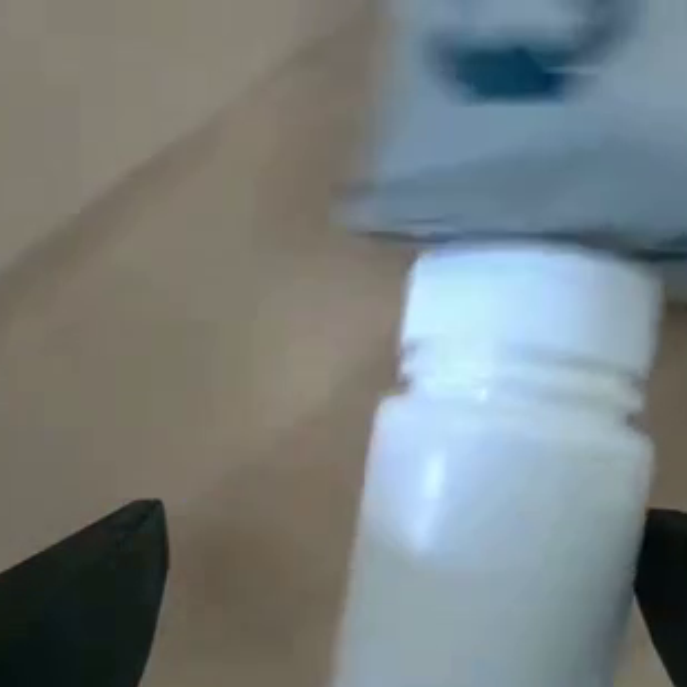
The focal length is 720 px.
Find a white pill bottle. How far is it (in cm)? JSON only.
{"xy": [494, 534], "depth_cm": 9.1}
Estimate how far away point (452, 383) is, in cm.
9.5
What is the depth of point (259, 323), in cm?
12.1
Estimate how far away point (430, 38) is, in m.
0.07
